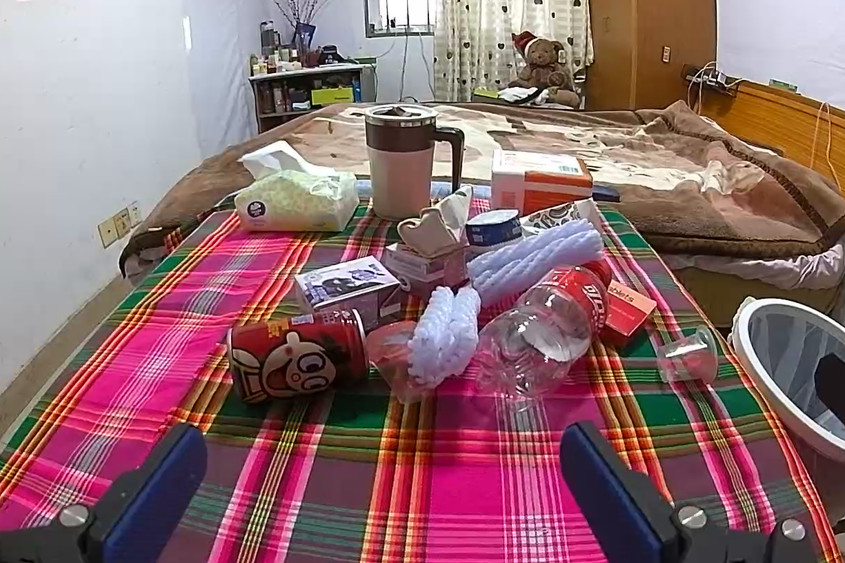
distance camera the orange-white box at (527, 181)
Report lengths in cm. 47.5 cm
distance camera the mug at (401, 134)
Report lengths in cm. 45.4 cm
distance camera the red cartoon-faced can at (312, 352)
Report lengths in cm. 25.0 cm
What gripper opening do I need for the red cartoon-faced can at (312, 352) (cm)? 4.8 cm
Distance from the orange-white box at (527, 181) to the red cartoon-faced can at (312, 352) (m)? 0.358 m
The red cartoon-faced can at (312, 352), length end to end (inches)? 3.3 in
